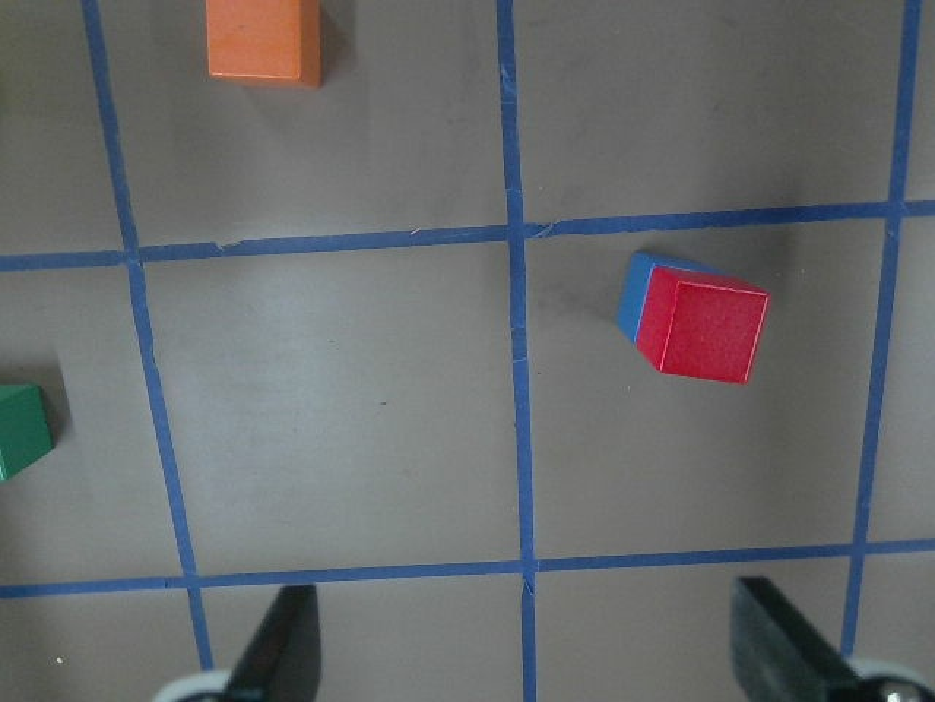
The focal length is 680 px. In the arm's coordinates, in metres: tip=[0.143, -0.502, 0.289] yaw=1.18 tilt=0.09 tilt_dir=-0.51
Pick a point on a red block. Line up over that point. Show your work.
Red block: at (703, 318)
Where the gripper would land: (493, 351)
Offset right in the picture ≈ 0.105 m
Offset up in the picture ≈ 0.035 m
Picture right, in the arm's axes = (cos(yaw), sin(yaw)) = (cos(1.18), sin(1.18)) = (0.381, 0.925)
Picture up, in the arm's axes = (-sin(yaw), cos(yaw)) = (-0.925, 0.381)
Move = offset right * picture right + offset up * picture up = 0.105 * (0.381, 0.925) + 0.035 * (-0.925, 0.381) = (0.008, 0.110) m
Goal = tip + move = (0.143, -0.502) + (0.008, 0.110) = (0.151, -0.392) m
Length of the move = sqrt(0.008^2 + 0.110^2) = 0.110 m
Lined up before moving (within 0.02 m)? 0.110 >= 0.02, so no
